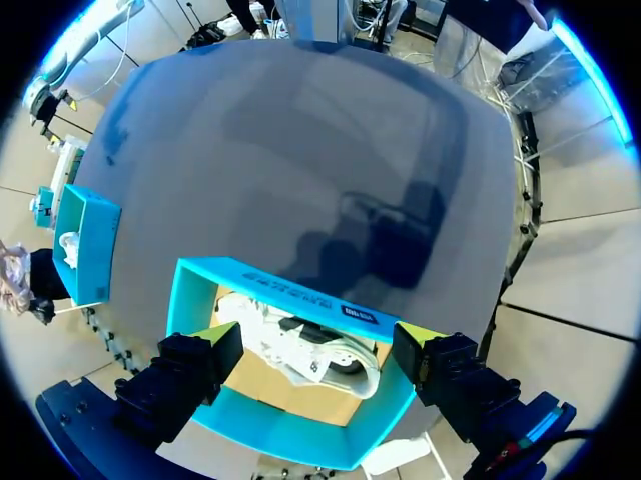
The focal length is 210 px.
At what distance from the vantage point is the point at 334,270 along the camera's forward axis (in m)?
0.374

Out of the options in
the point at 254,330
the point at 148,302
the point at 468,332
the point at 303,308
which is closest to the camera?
the point at 303,308

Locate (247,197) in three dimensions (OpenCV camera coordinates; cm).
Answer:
(-13.7, -9.1, 38.7)

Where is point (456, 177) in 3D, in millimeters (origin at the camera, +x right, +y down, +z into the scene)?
(295, -145, 370)

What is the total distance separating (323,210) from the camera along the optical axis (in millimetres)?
379

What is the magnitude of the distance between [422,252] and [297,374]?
302 millimetres

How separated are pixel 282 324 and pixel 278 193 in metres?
0.233

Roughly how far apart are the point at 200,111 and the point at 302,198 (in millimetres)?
380

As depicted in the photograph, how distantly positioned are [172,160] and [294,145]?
31.4 centimetres

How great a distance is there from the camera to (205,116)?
1.321 feet

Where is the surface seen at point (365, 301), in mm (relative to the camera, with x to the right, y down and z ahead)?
(84, 103, 369)

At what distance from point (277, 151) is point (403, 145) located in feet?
0.838

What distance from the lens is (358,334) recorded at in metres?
0.229

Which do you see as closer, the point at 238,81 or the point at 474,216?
the point at 474,216

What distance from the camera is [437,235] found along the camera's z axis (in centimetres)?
36.8

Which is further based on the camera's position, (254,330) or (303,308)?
(254,330)

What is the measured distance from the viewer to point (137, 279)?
39.5 cm

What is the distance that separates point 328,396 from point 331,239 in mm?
324

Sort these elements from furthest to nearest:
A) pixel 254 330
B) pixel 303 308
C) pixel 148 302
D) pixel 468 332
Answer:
1. pixel 148 302
2. pixel 468 332
3. pixel 254 330
4. pixel 303 308

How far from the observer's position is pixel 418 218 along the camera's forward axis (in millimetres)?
371

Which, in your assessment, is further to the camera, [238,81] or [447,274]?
[238,81]

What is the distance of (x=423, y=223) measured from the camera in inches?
14.56

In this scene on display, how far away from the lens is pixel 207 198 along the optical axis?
391 millimetres
